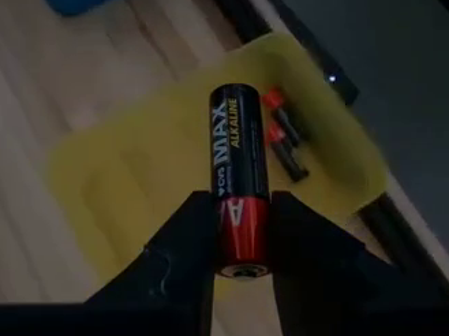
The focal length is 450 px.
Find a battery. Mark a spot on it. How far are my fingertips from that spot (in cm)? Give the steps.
Where the fingertips would meet: pixel (238, 209), depth ≈ 10.9 cm
Battery: pixel (236, 171), depth ≈ 10.4 cm
Forward = object depth - fingertip depth = 10.4 - 10.9 = -0.5 cm
Right of the fingertips ≈ -0.1 cm
Down from the fingertips ≈ -1.0 cm
Straight-line distance = √(forward² + right² + down²) = √((-0.5)² + (-0.1)² + (-1.0)²) = 1.1 cm
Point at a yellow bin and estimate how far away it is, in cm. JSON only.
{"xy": [138, 182], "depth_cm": 32.5}
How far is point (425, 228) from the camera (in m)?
0.322
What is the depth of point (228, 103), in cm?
11.5
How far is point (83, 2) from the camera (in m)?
0.353
